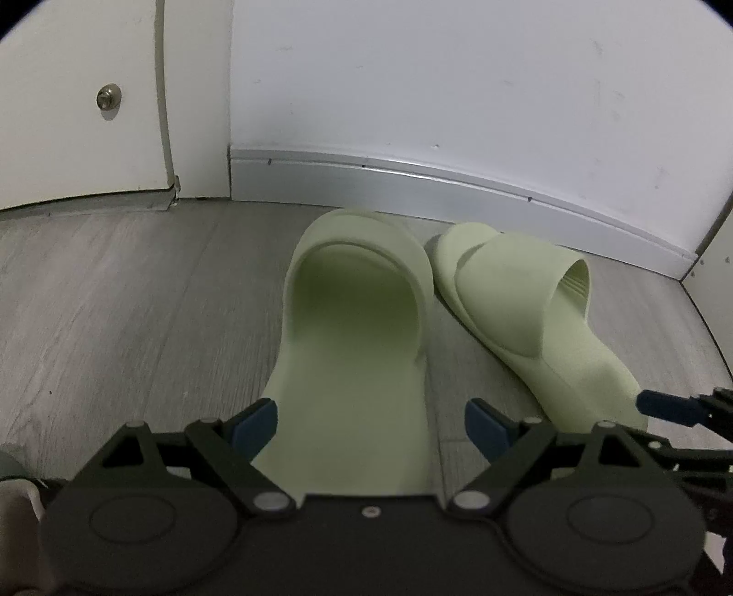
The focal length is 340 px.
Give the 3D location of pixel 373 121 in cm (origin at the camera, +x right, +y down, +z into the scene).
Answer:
(0.5, -19.5, 30.1)

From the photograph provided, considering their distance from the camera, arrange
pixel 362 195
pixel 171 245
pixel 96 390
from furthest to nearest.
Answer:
pixel 362 195 > pixel 171 245 > pixel 96 390

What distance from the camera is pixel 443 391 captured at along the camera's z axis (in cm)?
22.8

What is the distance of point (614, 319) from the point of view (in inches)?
12.49

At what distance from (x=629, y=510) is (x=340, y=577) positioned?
0.055 meters

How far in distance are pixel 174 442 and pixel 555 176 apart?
1.388 feet

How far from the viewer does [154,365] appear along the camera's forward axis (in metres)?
0.212

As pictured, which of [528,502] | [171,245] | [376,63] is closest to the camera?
[528,502]

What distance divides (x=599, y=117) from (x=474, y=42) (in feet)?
0.546

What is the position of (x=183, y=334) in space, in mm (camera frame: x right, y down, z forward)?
(-140, 12, 232)

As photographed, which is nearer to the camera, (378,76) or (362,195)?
(378,76)

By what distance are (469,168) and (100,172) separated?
44.6cm

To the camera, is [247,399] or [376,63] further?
[376,63]

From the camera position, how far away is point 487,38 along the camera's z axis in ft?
0.737

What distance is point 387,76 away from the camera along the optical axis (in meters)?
0.264

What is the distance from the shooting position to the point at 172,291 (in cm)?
25.8

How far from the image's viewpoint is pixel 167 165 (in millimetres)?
313

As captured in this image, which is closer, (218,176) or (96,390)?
(96,390)

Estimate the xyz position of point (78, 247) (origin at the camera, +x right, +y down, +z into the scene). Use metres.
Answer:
(-0.334, -0.082, 0.282)

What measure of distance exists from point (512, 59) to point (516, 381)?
29.9 centimetres

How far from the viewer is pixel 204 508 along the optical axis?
0.171 feet

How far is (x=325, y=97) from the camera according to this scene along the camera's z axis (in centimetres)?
28.0

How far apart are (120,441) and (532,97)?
15.77 inches
